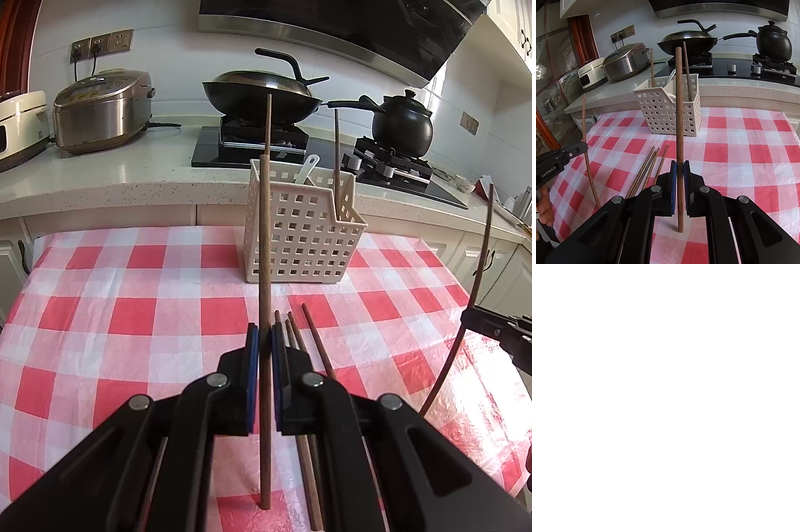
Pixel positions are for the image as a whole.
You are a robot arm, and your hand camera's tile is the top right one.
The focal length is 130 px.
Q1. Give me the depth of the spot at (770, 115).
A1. 320mm

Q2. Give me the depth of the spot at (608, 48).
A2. 913mm

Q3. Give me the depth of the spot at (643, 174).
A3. 275mm

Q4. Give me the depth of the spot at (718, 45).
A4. 687mm

